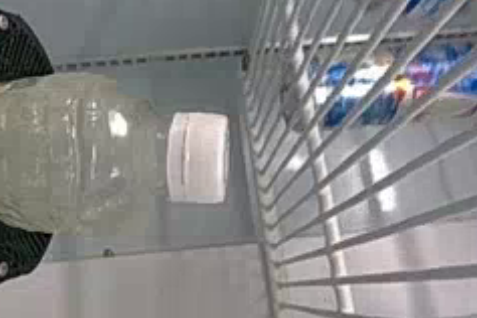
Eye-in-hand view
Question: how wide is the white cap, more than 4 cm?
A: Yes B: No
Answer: B: No

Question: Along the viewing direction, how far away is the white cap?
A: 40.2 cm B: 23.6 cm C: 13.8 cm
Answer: C: 13.8 cm

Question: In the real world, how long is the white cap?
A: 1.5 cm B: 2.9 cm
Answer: B: 2.9 cm

